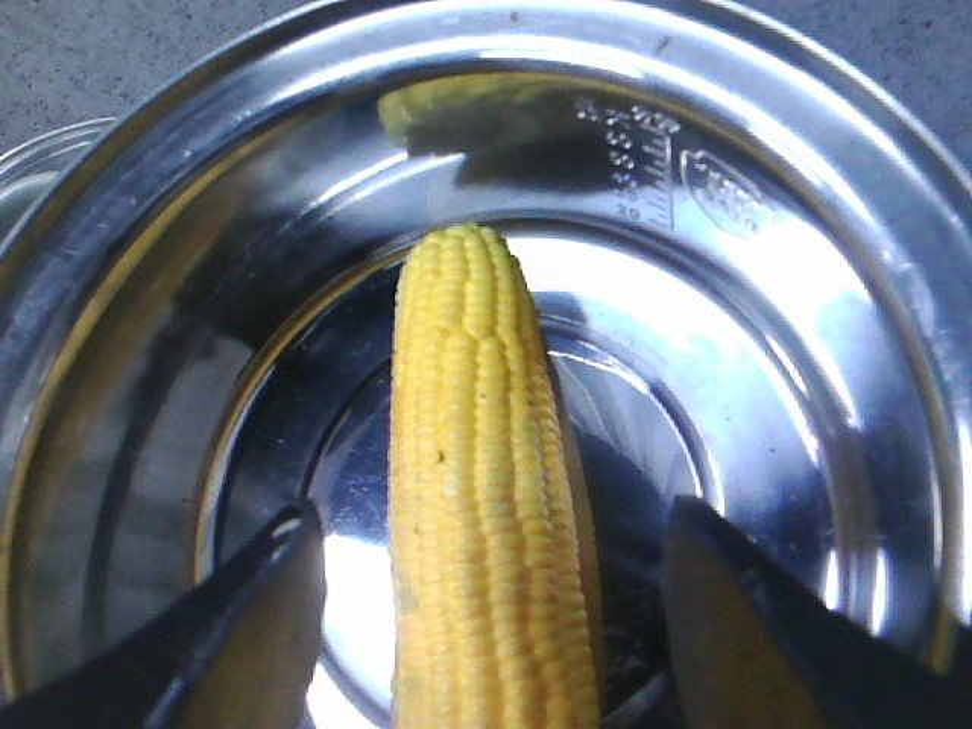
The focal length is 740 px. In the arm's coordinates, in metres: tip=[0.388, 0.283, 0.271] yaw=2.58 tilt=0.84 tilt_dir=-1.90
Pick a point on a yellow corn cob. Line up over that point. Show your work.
Yellow corn cob: at (477, 500)
Going straight down, the gripper lands at: (550, 589)
Offset right in the image ~ -0.014 m
Offset up in the image ~ 0.018 m
Image right, in the arm's axes = (cos(yaw), sin(yaw)) = (cos(2.58), sin(2.58)) = (-0.846, 0.533)
Image up, in the arm's axes = (-sin(yaw), cos(yaw)) = (-0.533, -0.846)
Move = offset right * image right + offset up * image up = -0.014 * (-0.846, 0.533) + 0.018 * (-0.533, -0.846) = (0.002, -0.023) m
Goal = tip + move = (0.388, 0.283) + (0.002, -0.023) = (0.390, 0.260) m
Distance to move = sqrt(0.002**2 + (-0.023)**2) = 0.023 m
Lined up to begin with (within 0.02 m)? 0.023 >= 0.02, so no
